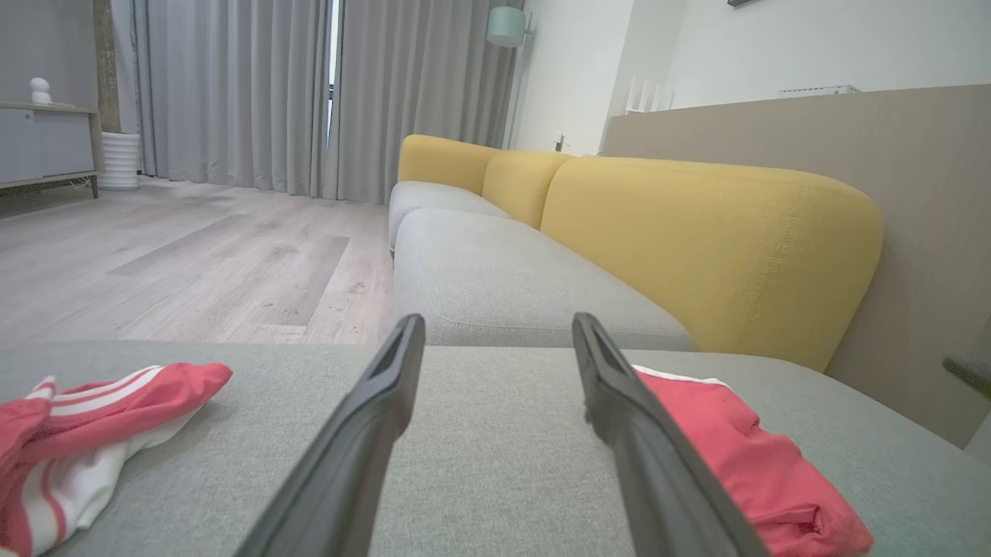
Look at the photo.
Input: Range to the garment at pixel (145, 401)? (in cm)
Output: 23.2 cm
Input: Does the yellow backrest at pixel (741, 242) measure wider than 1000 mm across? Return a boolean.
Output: false
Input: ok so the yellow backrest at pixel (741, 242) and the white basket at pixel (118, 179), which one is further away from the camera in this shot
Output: the white basket
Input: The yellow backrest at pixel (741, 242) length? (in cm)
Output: 109.7 cm
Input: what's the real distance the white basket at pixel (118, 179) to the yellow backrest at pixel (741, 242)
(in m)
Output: 3.323 m
